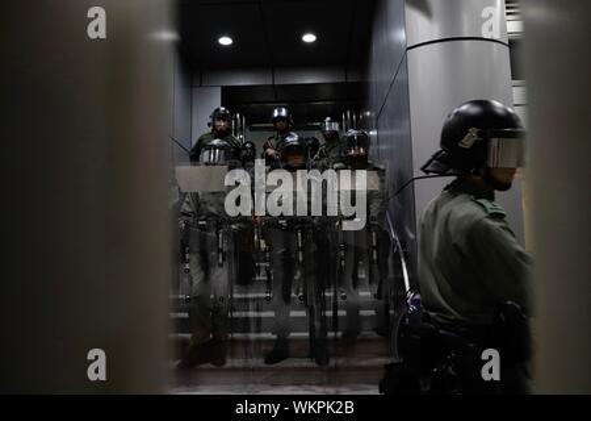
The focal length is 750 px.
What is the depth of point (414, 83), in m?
4.103
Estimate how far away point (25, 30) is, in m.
1.702
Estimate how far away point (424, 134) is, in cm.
404.5
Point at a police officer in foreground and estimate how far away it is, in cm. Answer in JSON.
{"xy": [477, 234], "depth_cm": 229.8}
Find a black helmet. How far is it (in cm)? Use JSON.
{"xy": [478, 138], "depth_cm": 257.6}
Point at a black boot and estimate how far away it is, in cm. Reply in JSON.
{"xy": [196, 355], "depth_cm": 414.0}
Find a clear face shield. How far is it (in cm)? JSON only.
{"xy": [506, 149], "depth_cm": 246.0}
